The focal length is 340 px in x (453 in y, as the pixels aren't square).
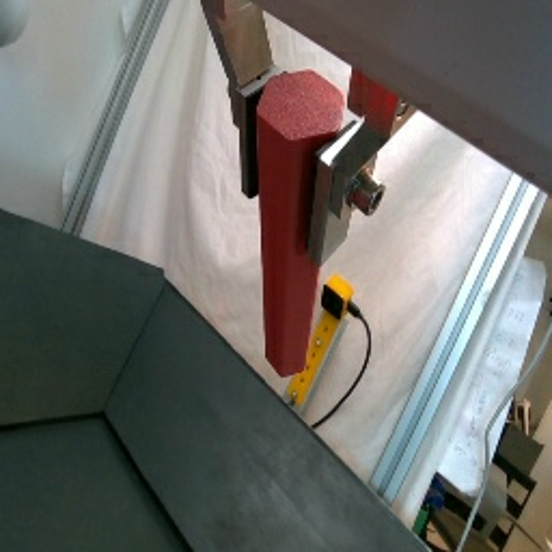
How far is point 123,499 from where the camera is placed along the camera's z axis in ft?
1.410

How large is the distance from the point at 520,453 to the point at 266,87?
4.365 m

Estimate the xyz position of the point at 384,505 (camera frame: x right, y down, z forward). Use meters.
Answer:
(0.158, 0.233, 0.458)

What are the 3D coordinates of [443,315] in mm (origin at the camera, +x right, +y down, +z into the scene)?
(280, 46, 542)

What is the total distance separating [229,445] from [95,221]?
2.288 feet

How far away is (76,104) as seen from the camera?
942 mm

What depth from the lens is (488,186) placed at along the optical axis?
0.547 m

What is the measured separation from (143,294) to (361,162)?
58.4 cm

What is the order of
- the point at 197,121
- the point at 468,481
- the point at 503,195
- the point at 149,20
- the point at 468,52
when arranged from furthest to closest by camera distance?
1. the point at 149,20
2. the point at 197,121
3. the point at 503,195
4. the point at 468,481
5. the point at 468,52

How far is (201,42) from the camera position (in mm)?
872

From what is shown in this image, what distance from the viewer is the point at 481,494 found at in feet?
1.478

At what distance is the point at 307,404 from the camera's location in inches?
23.95

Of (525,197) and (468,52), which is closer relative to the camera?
(468,52)

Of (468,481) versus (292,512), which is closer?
(292,512)

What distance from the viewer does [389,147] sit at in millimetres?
618

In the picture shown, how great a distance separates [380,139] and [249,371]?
492 mm

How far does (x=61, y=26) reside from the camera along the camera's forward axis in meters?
0.847

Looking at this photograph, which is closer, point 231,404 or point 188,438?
point 188,438

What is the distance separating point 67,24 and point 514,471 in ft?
14.419

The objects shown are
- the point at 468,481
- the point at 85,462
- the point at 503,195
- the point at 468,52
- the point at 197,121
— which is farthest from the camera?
the point at 197,121

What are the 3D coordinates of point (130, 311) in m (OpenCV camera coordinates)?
(-0.244, 0.044, 0.590)

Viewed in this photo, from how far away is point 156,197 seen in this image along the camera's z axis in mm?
858

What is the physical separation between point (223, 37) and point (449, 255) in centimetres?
54.5
